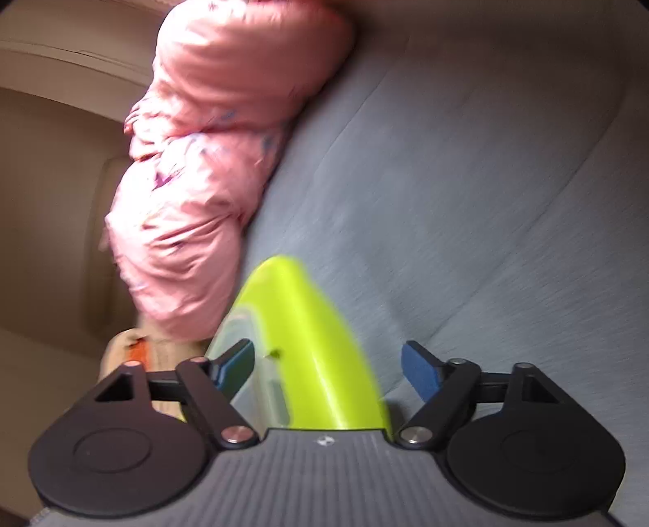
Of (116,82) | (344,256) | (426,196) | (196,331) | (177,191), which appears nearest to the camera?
(426,196)

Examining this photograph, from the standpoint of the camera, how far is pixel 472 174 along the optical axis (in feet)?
0.74

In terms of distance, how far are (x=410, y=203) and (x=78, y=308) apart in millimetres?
3048

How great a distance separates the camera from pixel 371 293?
300 mm

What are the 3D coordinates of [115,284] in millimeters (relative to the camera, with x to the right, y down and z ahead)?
(-1710, 148, 2058)

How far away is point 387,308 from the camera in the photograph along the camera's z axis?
27.3cm

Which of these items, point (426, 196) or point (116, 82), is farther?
point (116, 82)

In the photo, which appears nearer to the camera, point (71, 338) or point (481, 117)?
point (481, 117)

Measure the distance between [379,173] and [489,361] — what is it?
0.792 feet

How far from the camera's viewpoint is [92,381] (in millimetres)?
2570

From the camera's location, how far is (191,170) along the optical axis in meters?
0.53

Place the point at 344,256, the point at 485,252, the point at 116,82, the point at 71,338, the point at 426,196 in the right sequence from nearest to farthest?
the point at 485,252 → the point at 426,196 → the point at 344,256 → the point at 116,82 → the point at 71,338

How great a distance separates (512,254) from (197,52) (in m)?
0.57

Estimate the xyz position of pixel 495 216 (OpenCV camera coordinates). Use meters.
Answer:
(0.125, -0.036, 0.196)

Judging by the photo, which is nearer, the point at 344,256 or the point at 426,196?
the point at 426,196

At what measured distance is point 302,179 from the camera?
1.750 ft

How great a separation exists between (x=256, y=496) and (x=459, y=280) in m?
0.21

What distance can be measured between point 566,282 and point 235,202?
1.947 ft

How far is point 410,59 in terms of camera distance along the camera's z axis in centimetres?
35.2

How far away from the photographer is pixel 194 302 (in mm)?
609

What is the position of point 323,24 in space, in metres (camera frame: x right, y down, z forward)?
(-0.004, -0.449, 0.439)

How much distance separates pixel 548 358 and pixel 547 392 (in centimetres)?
9.6

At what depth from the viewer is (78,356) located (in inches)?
101.75
